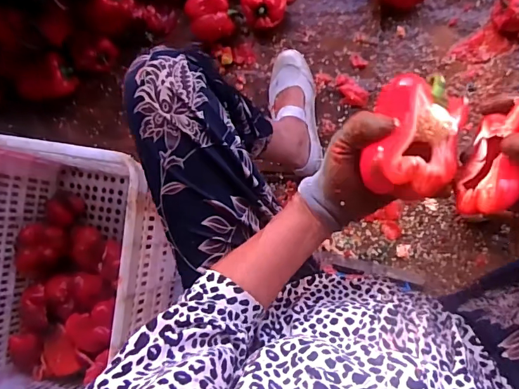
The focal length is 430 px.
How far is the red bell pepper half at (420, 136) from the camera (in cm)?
39.2
